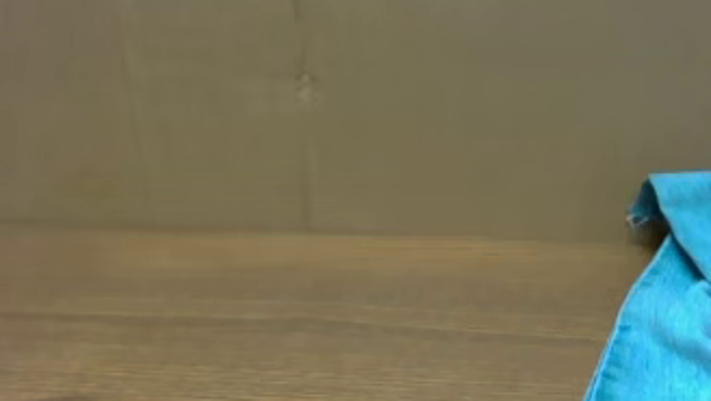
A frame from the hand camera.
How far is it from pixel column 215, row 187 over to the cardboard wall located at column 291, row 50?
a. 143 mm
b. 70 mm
a.
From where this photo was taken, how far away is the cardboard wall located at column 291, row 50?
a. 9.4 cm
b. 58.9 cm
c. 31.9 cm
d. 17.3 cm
b.
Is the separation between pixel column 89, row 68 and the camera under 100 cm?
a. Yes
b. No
a.
